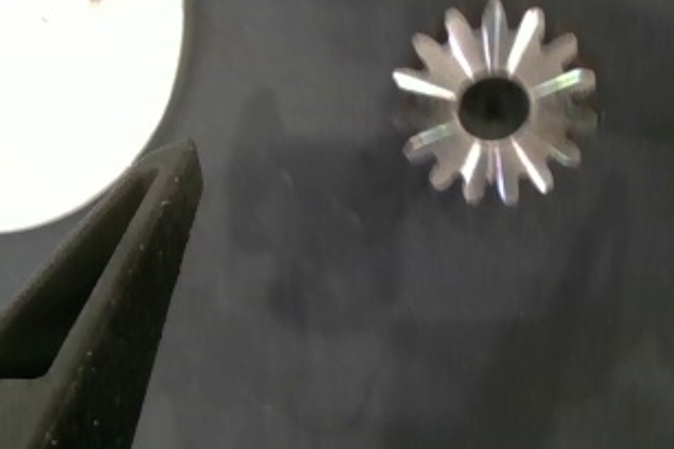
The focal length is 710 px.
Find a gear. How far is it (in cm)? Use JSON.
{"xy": [495, 86], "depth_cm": 15.3}
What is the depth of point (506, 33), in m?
0.149
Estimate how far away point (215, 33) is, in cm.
17.2
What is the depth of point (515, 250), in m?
0.185
